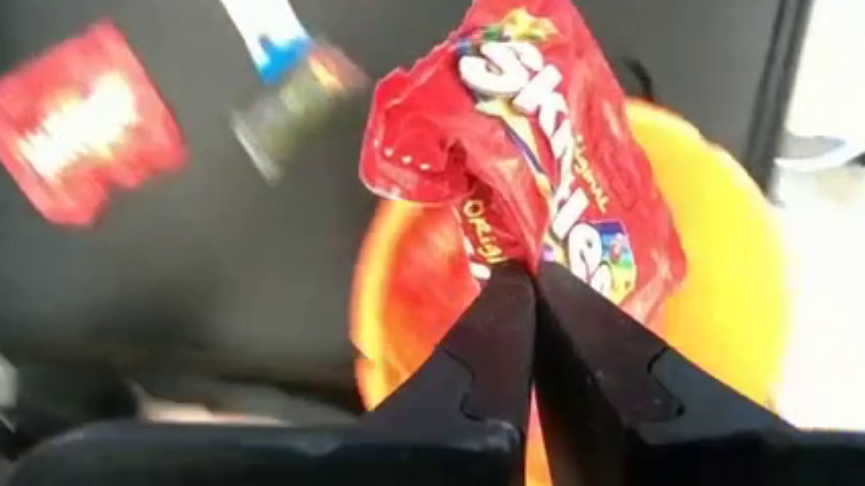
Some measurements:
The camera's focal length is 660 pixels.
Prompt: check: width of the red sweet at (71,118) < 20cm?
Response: Yes.

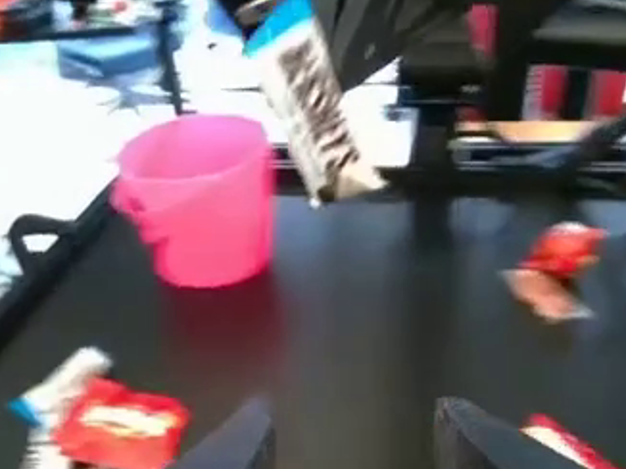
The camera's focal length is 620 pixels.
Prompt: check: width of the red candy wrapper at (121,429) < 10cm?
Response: Yes.

